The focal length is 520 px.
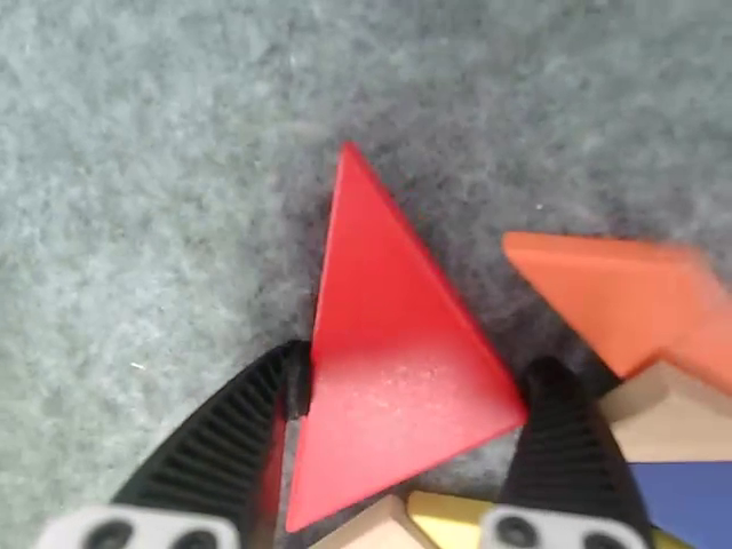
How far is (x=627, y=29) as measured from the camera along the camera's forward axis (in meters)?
0.10

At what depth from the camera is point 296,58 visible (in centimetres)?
11.3

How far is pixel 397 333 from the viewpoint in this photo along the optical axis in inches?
4.47

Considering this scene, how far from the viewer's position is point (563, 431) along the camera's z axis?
9.6 centimetres

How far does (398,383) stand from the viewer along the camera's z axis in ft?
0.39

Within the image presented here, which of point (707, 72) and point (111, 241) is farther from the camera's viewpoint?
point (111, 241)

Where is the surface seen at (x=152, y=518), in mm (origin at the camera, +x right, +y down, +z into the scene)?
(-29, 36, 74)

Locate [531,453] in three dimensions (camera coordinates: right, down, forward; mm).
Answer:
(30, 32, 91)

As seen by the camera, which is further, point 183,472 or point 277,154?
point 277,154

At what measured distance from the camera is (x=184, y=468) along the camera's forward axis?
86 mm

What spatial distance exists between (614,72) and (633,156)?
1.7 centimetres

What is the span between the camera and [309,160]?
12.1 centimetres

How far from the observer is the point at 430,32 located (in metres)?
0.11

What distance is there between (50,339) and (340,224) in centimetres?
10.1

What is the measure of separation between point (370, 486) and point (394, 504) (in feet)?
0.07

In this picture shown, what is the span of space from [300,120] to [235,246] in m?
0.04

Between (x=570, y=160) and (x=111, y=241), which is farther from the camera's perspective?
(x=111, y=241)

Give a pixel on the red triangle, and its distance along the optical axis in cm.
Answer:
(366, 262), 11.1 cm
